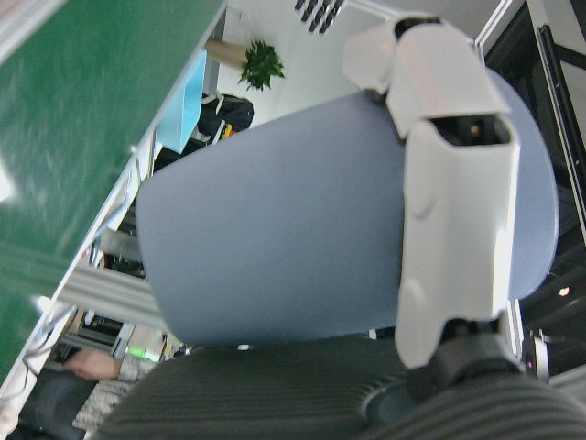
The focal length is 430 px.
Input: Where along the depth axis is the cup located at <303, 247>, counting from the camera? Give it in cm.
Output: 10.3 centimetres
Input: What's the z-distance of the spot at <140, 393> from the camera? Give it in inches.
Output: 3.6 inches
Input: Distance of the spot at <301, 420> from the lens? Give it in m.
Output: 0.075 metres
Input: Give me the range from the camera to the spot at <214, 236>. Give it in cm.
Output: 10.8 centimetres
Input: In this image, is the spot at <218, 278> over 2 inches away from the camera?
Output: yep
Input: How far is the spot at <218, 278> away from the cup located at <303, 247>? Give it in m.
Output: 0.024 metres
